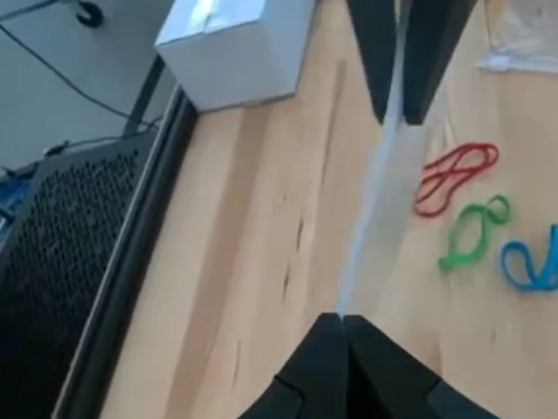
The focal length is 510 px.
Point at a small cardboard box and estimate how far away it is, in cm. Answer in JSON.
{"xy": [232, 36], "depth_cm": 41.6}
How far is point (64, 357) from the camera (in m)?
0.59
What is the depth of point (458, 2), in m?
0.12
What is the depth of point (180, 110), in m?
0.48
